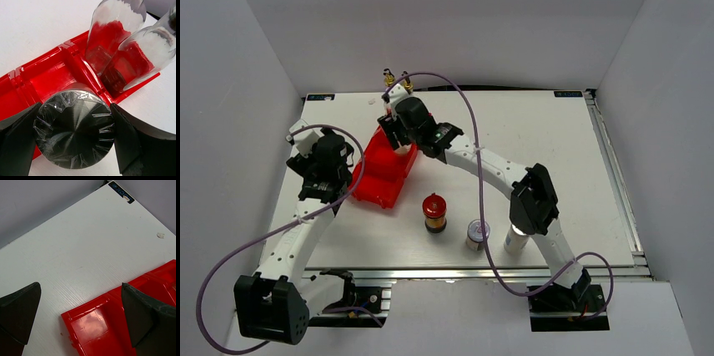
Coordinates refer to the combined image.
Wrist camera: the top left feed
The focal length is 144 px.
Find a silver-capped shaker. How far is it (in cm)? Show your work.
Position in the image: (75, 134)
Opposite edges: (67, 89), (80, 168)
Size in pixels = sqrt((80 - 67)^2 + (168 - 89)^2) = 80 px
Actual size ≈ 6.1 cm
Distance = focal length * actual size / size in pixels = 144 * 6.1 / 80 = 11.0 cm
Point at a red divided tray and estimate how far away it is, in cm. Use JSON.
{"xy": [49, 70], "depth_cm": 33.7}
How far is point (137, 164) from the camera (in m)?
0.077
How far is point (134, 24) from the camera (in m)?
0.175
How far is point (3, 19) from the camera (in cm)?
36.3
